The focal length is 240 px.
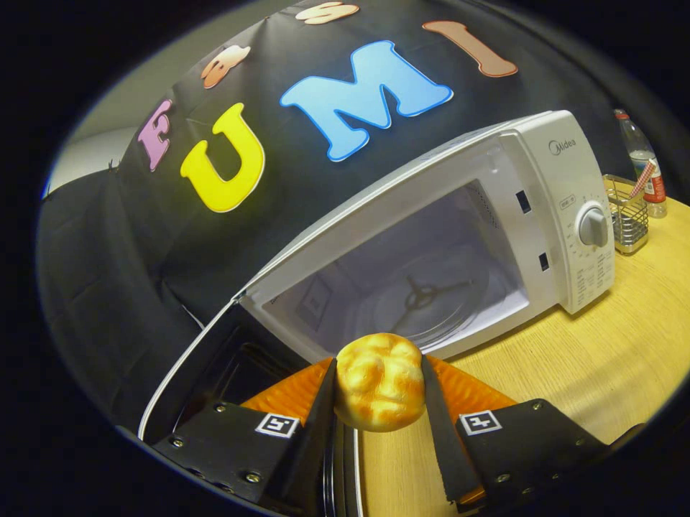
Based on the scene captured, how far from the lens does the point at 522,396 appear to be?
0.444 ft

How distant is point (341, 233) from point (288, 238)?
1.585 feet

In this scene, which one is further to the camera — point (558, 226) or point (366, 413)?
point (558, 226)

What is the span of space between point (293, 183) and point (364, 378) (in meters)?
0.556

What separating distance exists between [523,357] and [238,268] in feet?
2.393

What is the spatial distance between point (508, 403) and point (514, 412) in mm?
17

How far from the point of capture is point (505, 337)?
21.1cm

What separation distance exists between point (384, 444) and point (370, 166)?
592mm

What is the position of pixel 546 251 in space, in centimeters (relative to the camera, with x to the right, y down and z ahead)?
(17.3, -0.9, 15.0)

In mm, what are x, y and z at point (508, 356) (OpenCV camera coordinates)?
(171, 121, 186)

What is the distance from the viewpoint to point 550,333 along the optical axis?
0.544ft

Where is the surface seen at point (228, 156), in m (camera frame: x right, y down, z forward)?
(-0.344, -0.333, 0.556)

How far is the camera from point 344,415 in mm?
103

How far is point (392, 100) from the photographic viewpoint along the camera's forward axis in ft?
1.363

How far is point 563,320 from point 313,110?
0.661 meters

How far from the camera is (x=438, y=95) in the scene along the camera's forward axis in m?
0.379

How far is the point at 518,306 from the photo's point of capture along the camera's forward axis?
191 mm

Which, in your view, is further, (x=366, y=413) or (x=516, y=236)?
(x=516, y=236)

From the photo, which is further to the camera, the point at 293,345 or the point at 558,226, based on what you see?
the point at 293,345

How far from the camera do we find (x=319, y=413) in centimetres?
7.9

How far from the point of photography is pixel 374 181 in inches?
20.70

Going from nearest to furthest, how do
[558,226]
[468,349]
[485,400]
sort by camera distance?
[485,400] → [558,226] → [468,349]

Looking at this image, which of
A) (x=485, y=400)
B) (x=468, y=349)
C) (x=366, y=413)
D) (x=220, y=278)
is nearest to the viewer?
(x=485, y=400)
